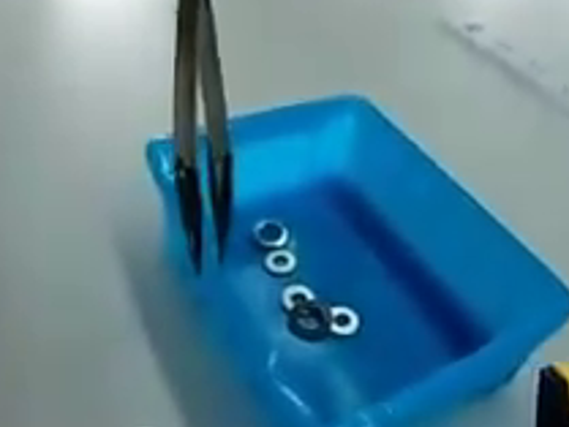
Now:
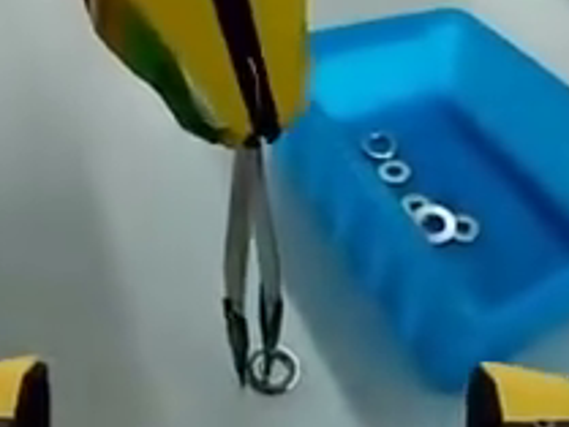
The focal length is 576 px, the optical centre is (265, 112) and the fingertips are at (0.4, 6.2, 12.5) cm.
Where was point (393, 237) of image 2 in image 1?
[271, 330]
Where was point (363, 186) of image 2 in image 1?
[248, 275]
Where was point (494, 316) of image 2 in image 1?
[365, 415]
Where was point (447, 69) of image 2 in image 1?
[343, 156]
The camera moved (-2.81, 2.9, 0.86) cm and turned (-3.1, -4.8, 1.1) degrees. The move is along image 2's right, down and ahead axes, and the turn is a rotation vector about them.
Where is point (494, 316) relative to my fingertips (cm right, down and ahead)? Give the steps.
Same point in image 1: (365, 415)
Lens distortion: too large to triangulate
Estimated depth ≈ 14.2 cm
Right of the camera ≈ 6.3 cm
Down from the camera ≈ 5.6 cm
Offset = (right, down, depth) - fingertips = (6.3, 5.6, 14.2) - (0.4, 6.2, 12.5) = (5.9, -0.6, 1.7) cm
Is that point where the fingertips would close? no
